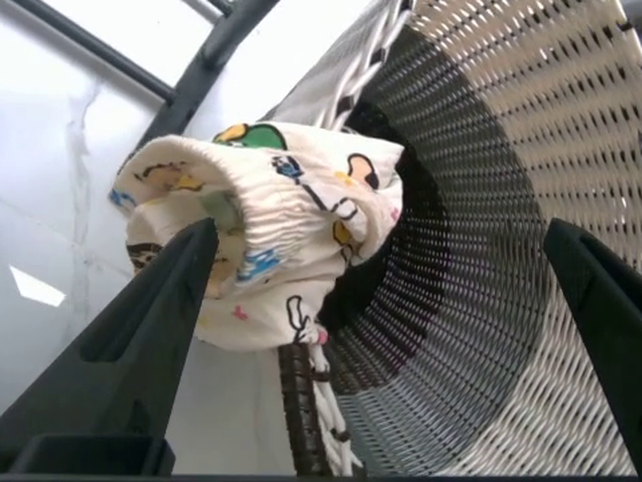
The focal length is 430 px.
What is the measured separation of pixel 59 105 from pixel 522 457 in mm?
664

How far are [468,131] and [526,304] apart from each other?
213 mm

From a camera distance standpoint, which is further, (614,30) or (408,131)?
(408,131)

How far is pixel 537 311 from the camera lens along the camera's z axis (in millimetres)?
484

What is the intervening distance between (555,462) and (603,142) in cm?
30.8

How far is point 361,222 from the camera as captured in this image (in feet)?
0.606

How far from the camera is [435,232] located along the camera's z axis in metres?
0.613

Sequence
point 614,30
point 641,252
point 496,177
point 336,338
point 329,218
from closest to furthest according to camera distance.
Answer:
point 329,218, point 614,30, point 641,252, point 496,177, point 336,338

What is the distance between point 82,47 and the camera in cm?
54.2

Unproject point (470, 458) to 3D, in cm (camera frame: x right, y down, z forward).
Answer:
(16.4, 23.9, 46.4)

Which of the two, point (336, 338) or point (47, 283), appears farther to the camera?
point (336, 338)

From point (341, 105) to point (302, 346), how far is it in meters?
0.108

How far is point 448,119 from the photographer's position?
477 mm

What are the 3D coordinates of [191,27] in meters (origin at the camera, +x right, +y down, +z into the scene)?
(-0.173, -0.288, 0.591)

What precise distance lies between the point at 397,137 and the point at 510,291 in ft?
0.793

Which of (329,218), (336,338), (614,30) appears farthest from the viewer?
(336,338)

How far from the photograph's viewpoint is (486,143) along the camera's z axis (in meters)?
0.460

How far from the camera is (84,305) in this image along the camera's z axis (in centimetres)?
58.2

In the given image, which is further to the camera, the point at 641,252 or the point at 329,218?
the point at 641,252

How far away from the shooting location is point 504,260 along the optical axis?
52.0 cm

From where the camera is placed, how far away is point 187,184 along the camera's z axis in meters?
0.193

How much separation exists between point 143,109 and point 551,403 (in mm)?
605

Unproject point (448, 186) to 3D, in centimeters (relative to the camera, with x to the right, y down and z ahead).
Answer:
(16.7, -7.1, 55.5)
